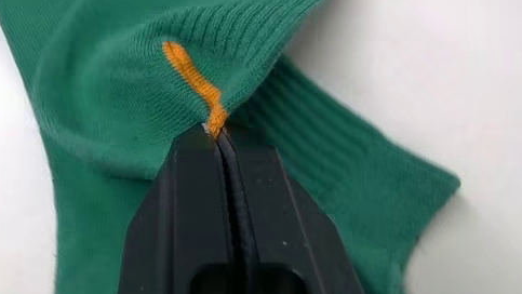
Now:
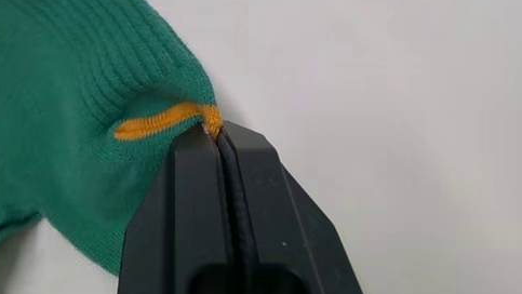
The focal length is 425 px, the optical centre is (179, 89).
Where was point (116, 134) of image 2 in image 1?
moved
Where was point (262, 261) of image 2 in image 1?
on the gripper
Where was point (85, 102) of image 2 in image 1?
moved
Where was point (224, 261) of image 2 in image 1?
on the gripper
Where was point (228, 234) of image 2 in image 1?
on the gripper
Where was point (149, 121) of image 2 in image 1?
moved
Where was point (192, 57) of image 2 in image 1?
moved
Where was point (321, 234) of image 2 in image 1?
on the gripper
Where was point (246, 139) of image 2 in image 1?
on the gripper
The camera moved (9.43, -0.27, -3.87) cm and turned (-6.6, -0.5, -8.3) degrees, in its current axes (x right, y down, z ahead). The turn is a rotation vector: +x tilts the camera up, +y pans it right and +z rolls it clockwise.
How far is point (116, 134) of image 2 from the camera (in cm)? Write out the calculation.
Same point in image 1: it moved, so can't triangulate
Depth ≈ 10.5 cm
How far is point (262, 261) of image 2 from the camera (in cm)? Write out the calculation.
Same point in image 1: it moves with the camera, so can't triangulate
Depth ≈ 5.7 cm
